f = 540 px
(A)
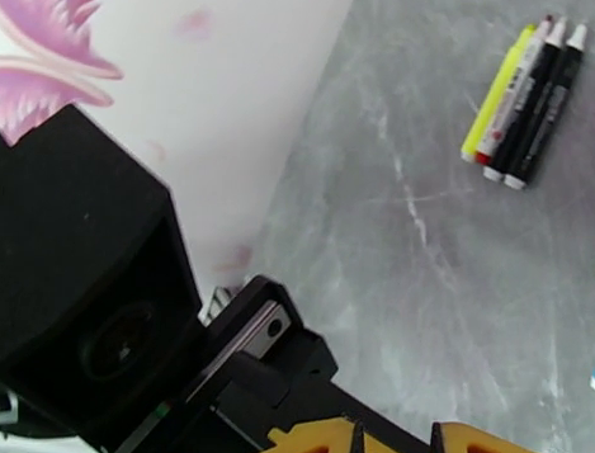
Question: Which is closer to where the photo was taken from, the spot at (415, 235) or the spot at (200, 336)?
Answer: the spot at (200, 336)

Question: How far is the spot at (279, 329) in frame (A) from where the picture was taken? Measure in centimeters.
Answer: around 16.3 cm

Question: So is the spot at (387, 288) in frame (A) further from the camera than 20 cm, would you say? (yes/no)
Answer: yes

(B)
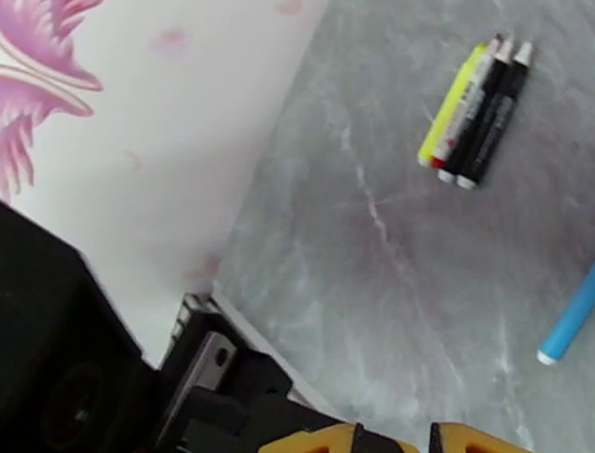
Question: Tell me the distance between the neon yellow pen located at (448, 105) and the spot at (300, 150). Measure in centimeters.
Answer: around 23.7 cm

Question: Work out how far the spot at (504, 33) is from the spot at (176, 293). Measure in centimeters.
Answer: around 57.9 cm

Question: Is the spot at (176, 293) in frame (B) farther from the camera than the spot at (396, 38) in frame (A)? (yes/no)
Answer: yes

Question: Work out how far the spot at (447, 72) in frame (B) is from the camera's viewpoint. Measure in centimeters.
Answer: around 47.7 cm

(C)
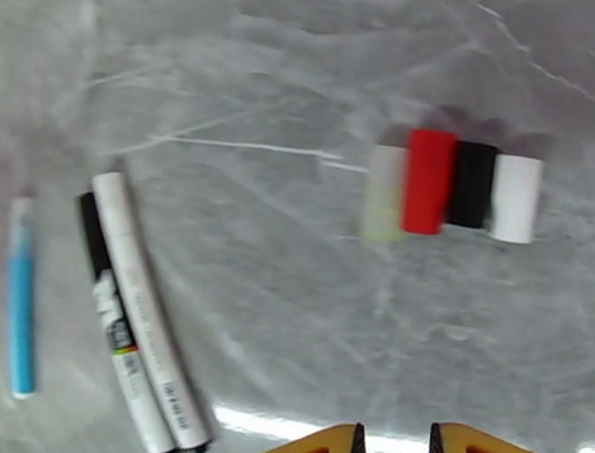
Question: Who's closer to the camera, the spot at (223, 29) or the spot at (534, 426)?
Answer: the spot at (534, 426)

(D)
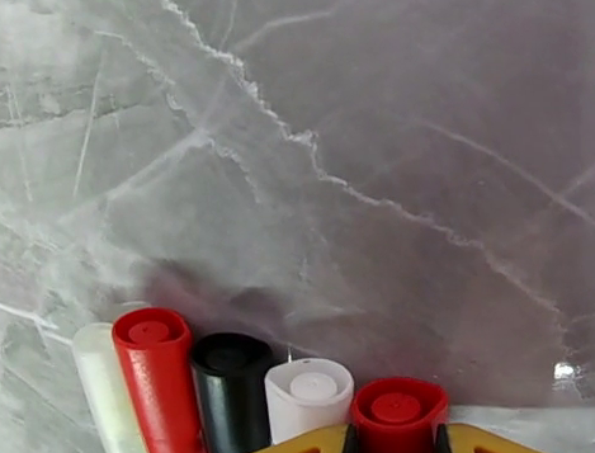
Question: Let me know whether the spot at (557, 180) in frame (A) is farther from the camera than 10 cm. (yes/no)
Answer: yes

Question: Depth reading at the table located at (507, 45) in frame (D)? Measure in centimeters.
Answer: around 7.7 cm

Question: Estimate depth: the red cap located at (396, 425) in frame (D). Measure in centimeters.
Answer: around 8.7 cm

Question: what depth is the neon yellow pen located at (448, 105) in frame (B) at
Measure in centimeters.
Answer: around 44.3 cm

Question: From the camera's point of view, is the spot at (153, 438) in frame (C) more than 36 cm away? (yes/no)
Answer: no

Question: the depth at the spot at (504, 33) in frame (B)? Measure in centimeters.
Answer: around 42.9 cm

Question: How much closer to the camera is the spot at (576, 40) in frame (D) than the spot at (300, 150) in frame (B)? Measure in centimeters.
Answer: 57.0 cm

